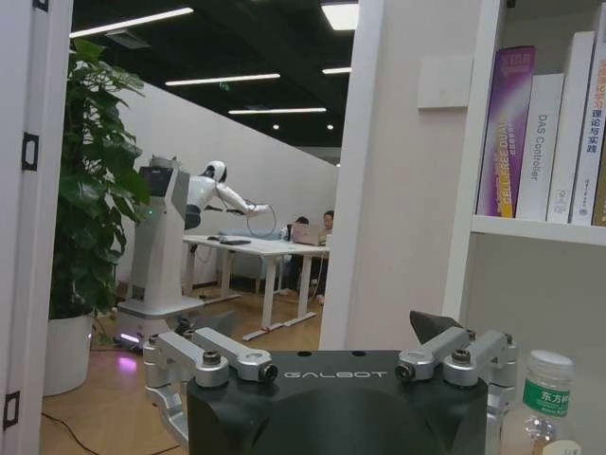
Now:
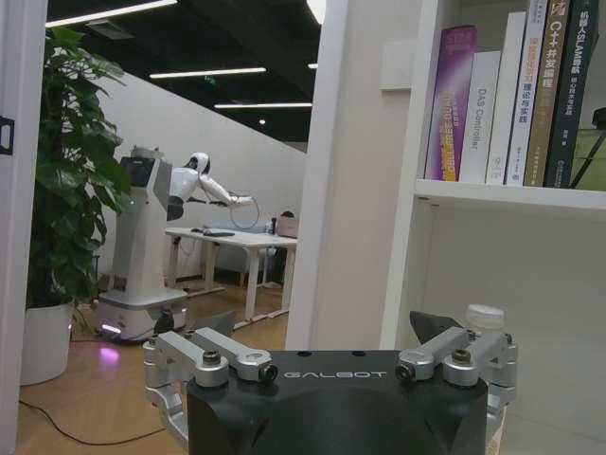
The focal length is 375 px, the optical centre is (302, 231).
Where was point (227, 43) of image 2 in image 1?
[242, 49]
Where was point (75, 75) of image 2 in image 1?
[96, 87]
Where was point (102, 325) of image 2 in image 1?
[121, 335]
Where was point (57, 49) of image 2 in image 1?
[79, 63]
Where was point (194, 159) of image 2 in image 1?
[211, 168]
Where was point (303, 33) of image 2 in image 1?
[318, 40]
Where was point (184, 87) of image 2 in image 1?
[198, 94]
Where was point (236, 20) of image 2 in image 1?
[251, 27]
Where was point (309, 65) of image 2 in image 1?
[323, 71]
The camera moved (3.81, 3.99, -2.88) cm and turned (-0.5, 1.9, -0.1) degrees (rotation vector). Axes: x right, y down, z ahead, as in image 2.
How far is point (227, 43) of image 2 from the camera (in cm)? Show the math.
Match in image 1: (242, 49)
Lens distortion: small
With the camera's turn undone = (242, 49) rotated by (0.5, -1.9, 0.1) degrees = (229, 44)
Parallax in x = 229 - 227 = 2 px, too small to triangulate
Estimated depth ≈ 599.3 cm
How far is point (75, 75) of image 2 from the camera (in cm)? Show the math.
Match in image 1: (96, 87)
Lens distortion: small
With the camera's turn undone = (96, 87) rotated by (0.5, -1.9, 0.1) degrees = (79, 80)
Parallax in y = 80 - 75 = 5 px, too small to triangulate
Estimated depth ≈ 187.0 cm
